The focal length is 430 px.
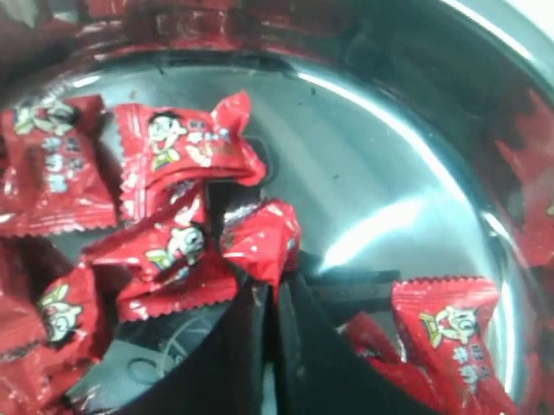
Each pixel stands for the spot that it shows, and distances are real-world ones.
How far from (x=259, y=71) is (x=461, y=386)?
0.100m

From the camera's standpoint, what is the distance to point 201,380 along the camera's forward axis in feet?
0.219

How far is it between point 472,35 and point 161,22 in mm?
73

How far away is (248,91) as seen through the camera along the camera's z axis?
119 mm

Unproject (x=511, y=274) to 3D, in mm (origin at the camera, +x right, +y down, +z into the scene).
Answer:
(70, 26, 128)

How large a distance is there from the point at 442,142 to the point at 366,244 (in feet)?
0.120

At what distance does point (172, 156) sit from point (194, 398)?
0.061 metres

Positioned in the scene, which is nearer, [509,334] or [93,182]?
[93,182]

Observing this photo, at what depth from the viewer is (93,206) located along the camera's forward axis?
0.110 metres

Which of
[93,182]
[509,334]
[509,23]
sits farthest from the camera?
[509,334]

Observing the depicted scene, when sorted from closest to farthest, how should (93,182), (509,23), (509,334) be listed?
(509,23) → (93,182) → (509,334)

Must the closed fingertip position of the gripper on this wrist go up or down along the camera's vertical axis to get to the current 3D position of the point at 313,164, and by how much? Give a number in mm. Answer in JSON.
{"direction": "up", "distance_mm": 39}

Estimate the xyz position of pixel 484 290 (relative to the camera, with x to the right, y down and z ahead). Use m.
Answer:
(0.060, 0.029, 0.123)

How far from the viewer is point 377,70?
0.114 m

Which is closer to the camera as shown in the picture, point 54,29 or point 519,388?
point 54,29

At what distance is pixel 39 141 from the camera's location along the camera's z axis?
0.108 metres

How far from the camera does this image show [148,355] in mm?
120

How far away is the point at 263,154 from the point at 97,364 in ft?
0.242

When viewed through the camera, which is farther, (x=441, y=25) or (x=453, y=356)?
(x=453, y=356)

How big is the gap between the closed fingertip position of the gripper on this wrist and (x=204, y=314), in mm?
20

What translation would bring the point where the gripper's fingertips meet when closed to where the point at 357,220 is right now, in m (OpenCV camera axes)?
(0.025, -0.022, 0.005)

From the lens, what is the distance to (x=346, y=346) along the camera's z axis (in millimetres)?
80

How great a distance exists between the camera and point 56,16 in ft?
0.319

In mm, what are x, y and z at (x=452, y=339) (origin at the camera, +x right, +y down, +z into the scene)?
(48, 41, 117)

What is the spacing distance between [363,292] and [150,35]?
0.302ft

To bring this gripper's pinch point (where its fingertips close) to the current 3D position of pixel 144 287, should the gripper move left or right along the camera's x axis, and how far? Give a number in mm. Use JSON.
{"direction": "left", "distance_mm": 33}

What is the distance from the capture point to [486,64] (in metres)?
0.098
